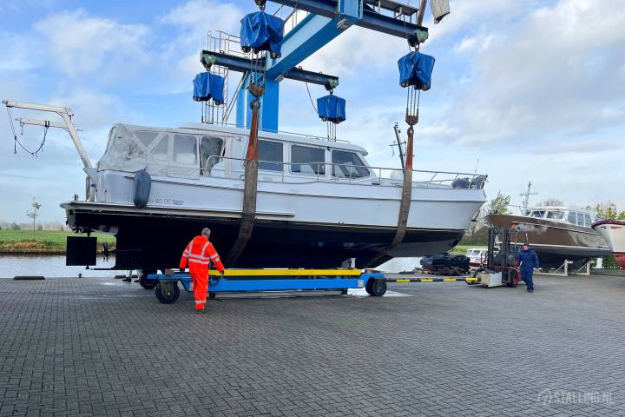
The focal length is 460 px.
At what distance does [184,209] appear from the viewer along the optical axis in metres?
8.58

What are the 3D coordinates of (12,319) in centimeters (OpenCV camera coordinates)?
(-413, 152, 636)

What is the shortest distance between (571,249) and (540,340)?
13390 mm

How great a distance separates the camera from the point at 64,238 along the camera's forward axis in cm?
3884

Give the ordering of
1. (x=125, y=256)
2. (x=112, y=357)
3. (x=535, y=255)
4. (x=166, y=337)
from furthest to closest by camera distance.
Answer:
1. (x=535, y=255)
2. (x=125, y=256)
3. (x=166, y=337)
4. (x=112, y=357)

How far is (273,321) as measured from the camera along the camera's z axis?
6867 mm

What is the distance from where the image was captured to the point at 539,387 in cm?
420

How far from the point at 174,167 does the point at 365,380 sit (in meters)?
6.36

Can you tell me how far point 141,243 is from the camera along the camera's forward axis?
8773 millimetres

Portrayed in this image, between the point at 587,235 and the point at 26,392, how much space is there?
19.8 m

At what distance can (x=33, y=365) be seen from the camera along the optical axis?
426 cm

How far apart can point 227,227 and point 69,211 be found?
2.79 m

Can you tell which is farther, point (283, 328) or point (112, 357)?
point (283, 328)

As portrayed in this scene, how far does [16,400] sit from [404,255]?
9013 millimetres

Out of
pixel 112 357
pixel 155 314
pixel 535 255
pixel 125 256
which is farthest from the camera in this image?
pixel 535 255

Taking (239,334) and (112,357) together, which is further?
(239,334)

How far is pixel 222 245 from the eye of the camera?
936 cm

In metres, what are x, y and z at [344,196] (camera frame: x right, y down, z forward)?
(0.67, -0.25, 9.78)

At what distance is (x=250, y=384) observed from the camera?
13.1 feet

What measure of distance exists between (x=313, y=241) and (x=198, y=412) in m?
6.76

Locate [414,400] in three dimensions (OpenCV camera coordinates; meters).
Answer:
(0.83, 1.56, 3.76)

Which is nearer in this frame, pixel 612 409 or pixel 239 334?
pixel 612 409

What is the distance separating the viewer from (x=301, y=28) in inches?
500
